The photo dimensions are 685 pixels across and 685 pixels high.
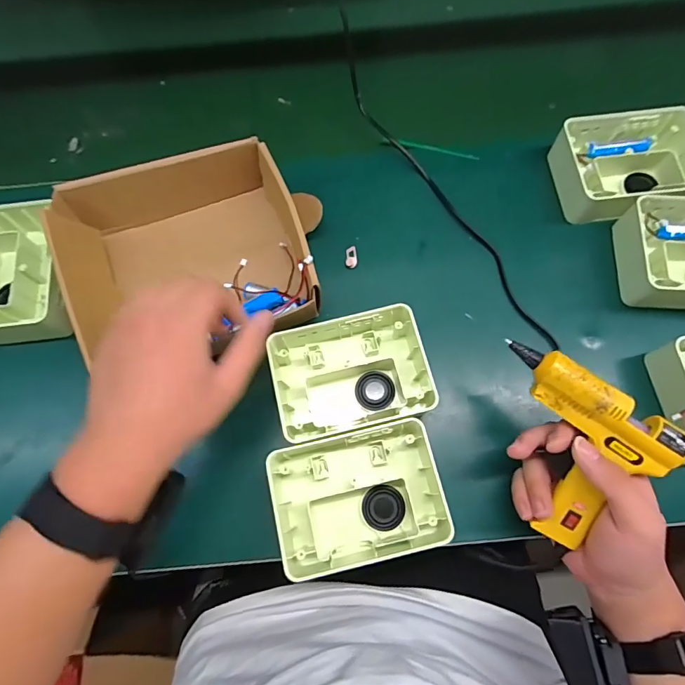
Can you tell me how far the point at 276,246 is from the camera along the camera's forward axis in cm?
46.7

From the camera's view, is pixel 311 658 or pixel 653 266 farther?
pixel 653 266

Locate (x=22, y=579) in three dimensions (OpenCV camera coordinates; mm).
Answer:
(-197, 146, 260)

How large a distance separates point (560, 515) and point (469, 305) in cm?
21.5

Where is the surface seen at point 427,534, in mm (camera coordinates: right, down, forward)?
(71, 160, 352)

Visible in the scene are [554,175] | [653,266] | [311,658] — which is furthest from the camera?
[554,175]

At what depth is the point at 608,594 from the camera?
1.066 ft

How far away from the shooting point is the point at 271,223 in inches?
18.67

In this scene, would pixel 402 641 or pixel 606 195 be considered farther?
pixel 606 195

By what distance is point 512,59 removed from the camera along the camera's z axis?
67.4 centimetres

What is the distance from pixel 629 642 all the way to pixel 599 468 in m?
0.134

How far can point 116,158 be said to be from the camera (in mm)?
560

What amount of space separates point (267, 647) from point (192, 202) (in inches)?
18.37

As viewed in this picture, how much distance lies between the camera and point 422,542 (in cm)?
35.1

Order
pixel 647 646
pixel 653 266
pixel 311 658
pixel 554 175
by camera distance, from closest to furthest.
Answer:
pixel 647 646 → pixel 311 658 → pixel 653 266 → pixel 554 175

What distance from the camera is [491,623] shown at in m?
0.430

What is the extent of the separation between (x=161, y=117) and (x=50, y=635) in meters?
0.578

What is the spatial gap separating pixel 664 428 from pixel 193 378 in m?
0.338

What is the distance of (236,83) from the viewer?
58.8cm

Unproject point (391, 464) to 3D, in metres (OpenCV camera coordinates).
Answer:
(0.046, 0.116, 0.402)

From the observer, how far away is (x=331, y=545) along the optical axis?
1.234ft

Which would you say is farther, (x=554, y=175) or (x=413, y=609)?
(x=554, y=175)

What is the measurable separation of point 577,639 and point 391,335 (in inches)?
11.48
